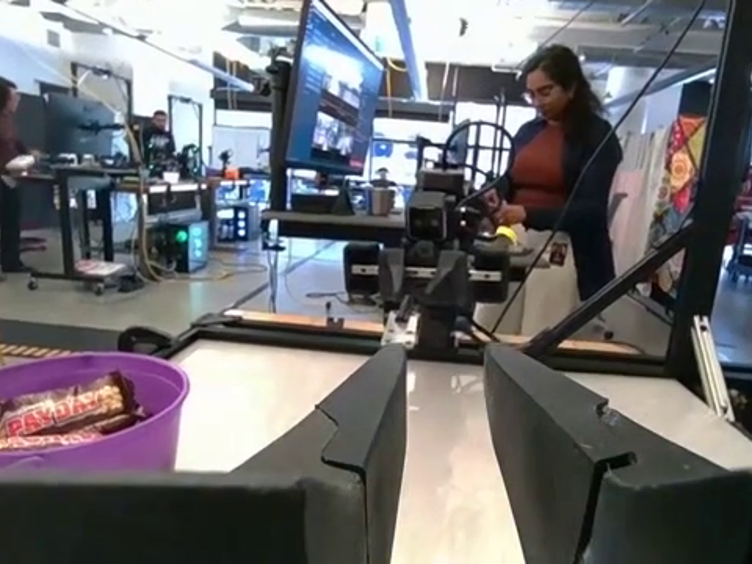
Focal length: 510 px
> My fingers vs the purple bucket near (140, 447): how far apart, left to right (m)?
Left 0.163m
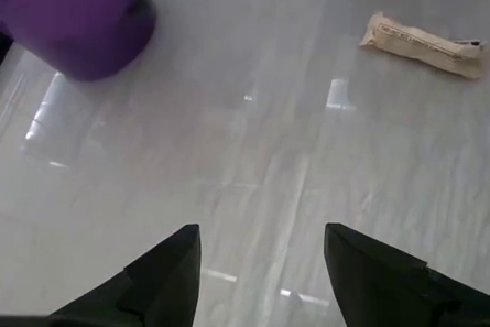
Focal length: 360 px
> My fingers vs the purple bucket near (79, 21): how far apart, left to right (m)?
Left 0.118m
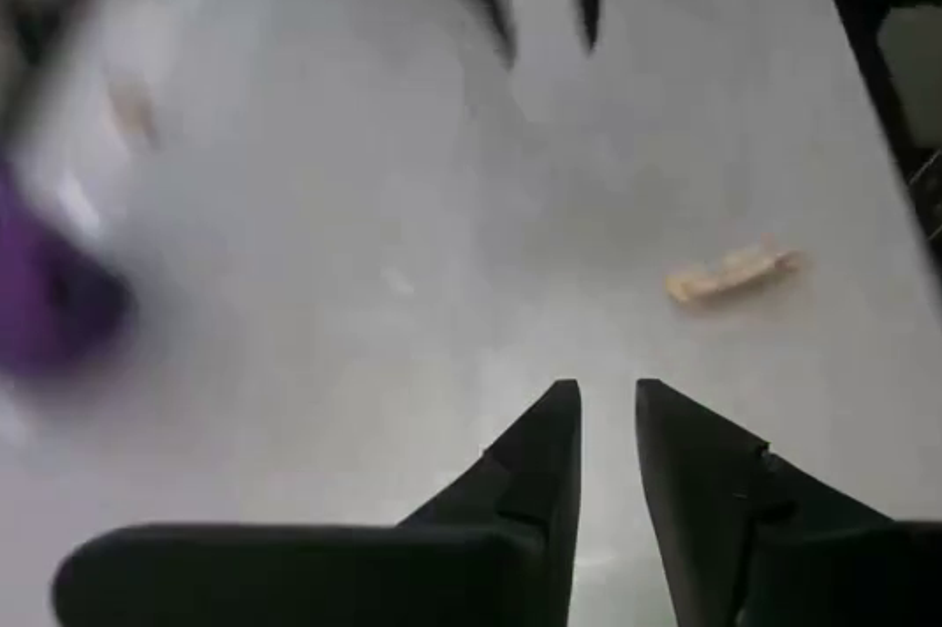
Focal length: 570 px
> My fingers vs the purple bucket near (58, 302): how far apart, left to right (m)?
Left 0.332m
